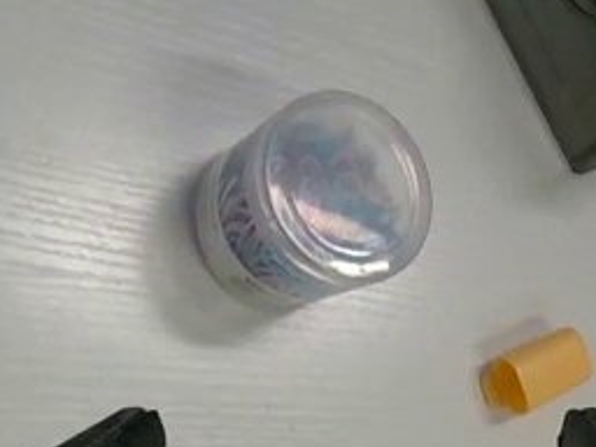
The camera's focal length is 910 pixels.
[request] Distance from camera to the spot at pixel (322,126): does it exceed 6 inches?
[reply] yes
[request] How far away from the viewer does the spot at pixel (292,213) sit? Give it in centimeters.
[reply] 26.2 centimeters
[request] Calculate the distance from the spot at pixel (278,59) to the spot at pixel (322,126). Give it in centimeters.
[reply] 6.8 centimeters
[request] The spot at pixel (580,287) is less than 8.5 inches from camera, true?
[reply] no
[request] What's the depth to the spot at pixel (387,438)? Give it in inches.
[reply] 12.4 inches
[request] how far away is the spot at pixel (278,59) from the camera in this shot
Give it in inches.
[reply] 13.1 inches
